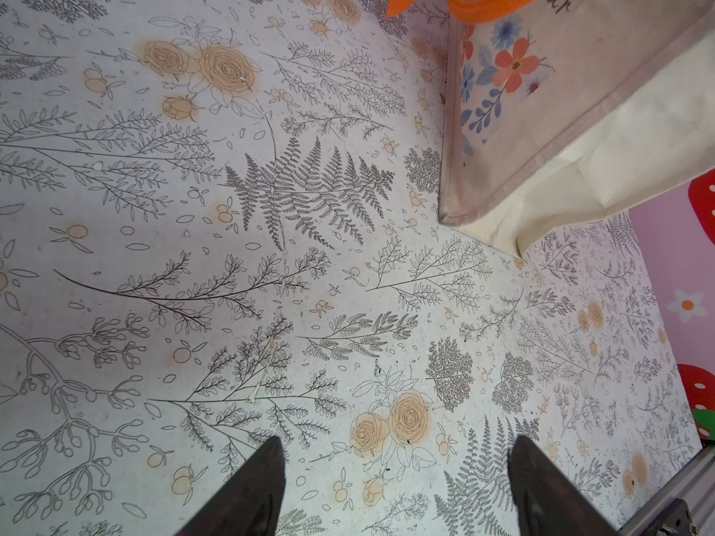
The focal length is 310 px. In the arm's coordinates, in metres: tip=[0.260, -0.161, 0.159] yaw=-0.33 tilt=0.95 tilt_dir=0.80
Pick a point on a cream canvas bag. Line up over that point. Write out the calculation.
Cream canvas bag: at (544, 130)
Where the gripper would land: (292, 419)
Error right in the image ≈ 0.147 m
Error up in the image ≈ 0.205 m
Image right, in the arm's axes = (cos(yaw), sin(yaw)) = (cos(-0.33), sin(-0.33)) = (0.946, -0.324)
Image up, in the arm's axes = (-sin(yaw), cos(yaw)) = (0.324, 0.946)
Move = error right · image right + error up · image up = 0.147 · (0.946, -0.324) + 0.205 · (0.324, 0.946) = (0.205, 0.146) m
Target = tip + move = (0.260, -0.161) + (0.205, 0.146) = (0.465, -0.015) m
Length of the move = √(0.205² + 0.146²) = 0.252 m
Lined up before moving (within 0.02 m)? 0.252 ≥ 0.02, so no
